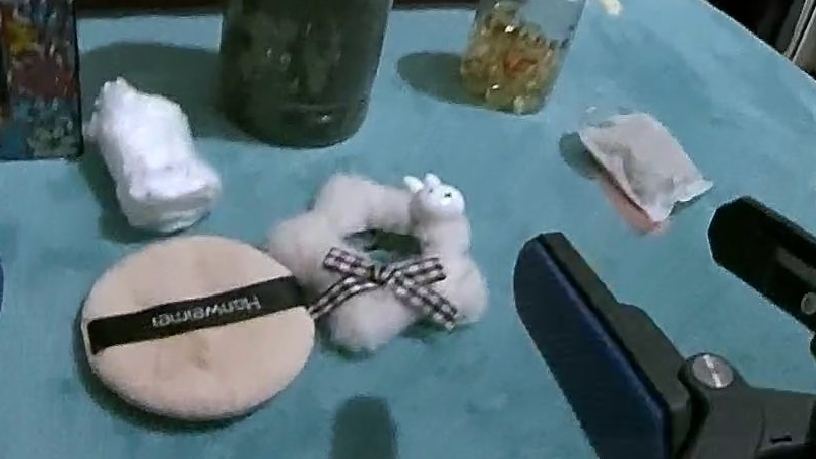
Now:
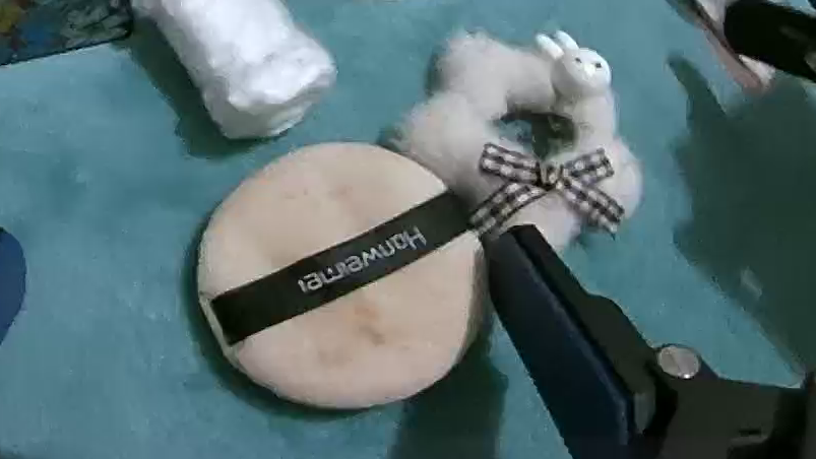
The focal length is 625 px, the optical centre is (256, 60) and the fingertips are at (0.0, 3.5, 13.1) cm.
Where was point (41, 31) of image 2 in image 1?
[14, 139]
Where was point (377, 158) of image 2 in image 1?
[237, 248]
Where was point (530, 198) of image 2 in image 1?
[362, 289]
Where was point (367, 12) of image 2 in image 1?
[271, 157]
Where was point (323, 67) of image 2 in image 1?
[209, 181]
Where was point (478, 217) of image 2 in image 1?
[319, 303]
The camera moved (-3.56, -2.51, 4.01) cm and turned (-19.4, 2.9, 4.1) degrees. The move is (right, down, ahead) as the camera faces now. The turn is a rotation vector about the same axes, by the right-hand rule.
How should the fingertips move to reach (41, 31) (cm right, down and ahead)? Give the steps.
Same point in image 1: (14, 139)
Lens distortion: too large to triangulate
Depth ≈ 13.9 cm
Right of the camera ≈ -5.0 cm
Down from the camera ≈ -0.7 cm
Offset = (right, down, depth) − fingertips = (-5.0, -0.7, 13.9) − (0.0, 3.5, 13.1) = (-5.0, -4.2, 0.8) cm
Would closing now pinch that exact spot? no
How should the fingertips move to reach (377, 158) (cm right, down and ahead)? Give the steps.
Same point in image 1: (237, 248)
Lens distortion: small
Corrected for the turn = (237, 248) rotated by (19.4, -2.9, -4.1) degrees = (212, 33)
Disparity in x = 212 − 377 = -165 px
Pixels from centre = 212 − 256 = -44 px
Depth = (focal length × move right − pixels from centre × move ahead) / disparity = (625 × (-3.56) − (-44) × 4.01) / (-165) = (-2225 − (-176.44)) / (-165) = -2048.56 / (-165) = 12.4 cm
Right of the camera = (x − centre x) × depth / focal length = (377 − 256) × 12.4 / 625 = 2.4 cm
Down from the camera = (y − centre y) × depth / focal length = (158 − 60) × 12.4 / 625 = 1.9 cm
Offset = (right, down, depth) − fingertips = (2.4, 1.9, 12.4) − (0.0, 3.5, 13.1) = (2.4, -1.6, -0.7) cm
Would closing now pinch that exact spot? maybe
